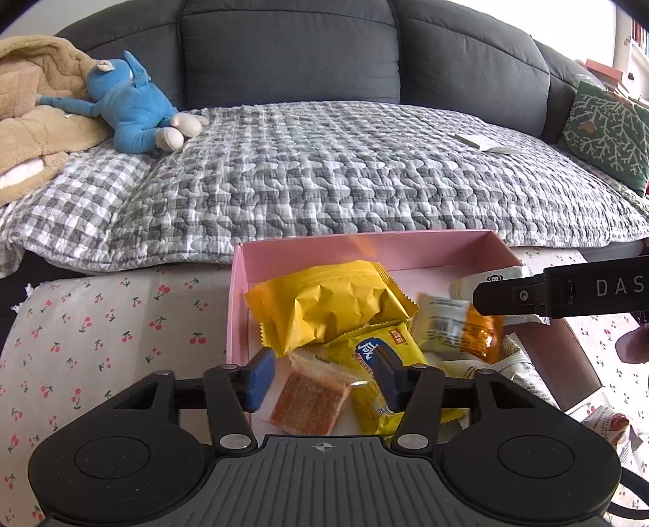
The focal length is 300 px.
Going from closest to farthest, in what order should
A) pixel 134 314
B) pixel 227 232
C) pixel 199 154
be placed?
pixel 134 314 < pixel 227 232 < pixel 199 154

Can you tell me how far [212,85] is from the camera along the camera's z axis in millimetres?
568

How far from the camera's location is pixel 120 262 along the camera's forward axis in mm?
258

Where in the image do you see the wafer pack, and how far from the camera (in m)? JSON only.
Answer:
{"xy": [310, 399], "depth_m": 0.162}

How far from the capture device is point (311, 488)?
1.90 inches

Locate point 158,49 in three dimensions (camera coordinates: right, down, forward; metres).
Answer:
(-0.415, -0.575, 0.503)

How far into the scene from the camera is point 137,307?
0.242m

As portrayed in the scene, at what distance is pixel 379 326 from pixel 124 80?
66.0 cm

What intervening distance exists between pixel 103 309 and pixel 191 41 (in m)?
0.679

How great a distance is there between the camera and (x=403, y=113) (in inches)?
22.94

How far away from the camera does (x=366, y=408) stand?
167mm

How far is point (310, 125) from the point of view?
1.602 feet

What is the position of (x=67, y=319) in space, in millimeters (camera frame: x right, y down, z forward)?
(-254, 39, 217)

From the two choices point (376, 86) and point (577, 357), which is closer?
point (577, 357)

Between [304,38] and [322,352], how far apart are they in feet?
2.373

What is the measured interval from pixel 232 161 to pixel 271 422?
0.967ft

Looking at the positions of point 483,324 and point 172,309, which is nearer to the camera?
point 483,324

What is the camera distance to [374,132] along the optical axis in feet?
1.454
